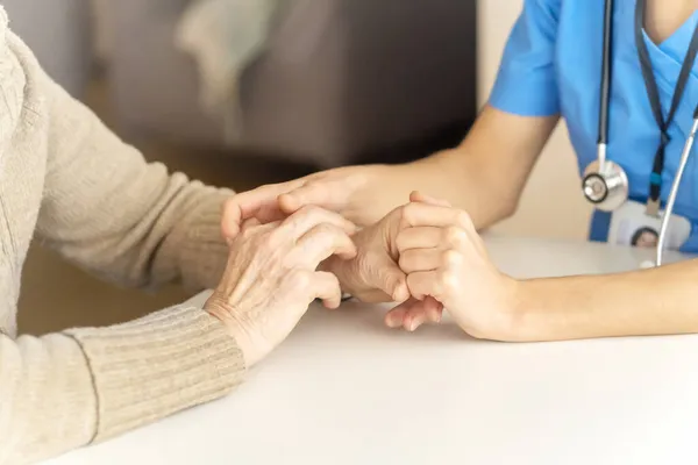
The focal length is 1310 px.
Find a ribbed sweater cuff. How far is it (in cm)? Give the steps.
Pixel: (157, 367)
Edge pixels: (94, 384), (236, 347)
Apparent span = √((236 - 94)² + (384 - 347)²) = 147 px
Real span ≈ 9.2 cm
Depth = focal length · real span / apparent span = 1310 · 9.2 / 147 = 82.0 cm
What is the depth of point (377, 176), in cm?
104.4
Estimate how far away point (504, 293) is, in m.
0.898
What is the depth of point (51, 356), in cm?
80.5
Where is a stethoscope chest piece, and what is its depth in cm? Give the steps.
Pixel: (605, 185)
Edge pixels: (596, 161), (614, 209)
Apparent span = √((614 - 596)² + (209 - 161)²) = 51 px
Real span ≈ 4.2 cm
Depth = focal length · real span / apparent span = 1310 · 4.2 / 51 = 107.9 cm
